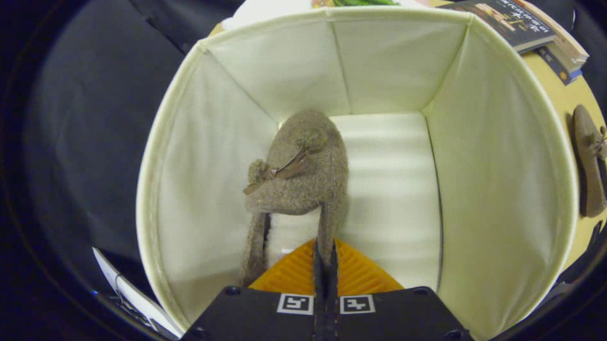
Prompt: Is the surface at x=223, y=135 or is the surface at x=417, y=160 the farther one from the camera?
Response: surface at x=417, y=160

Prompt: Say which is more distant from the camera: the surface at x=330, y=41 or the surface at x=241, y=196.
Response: surface at x=241, y=196

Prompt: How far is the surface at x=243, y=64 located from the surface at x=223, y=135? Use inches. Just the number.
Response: 2.8

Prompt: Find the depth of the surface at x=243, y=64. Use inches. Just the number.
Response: 5.6

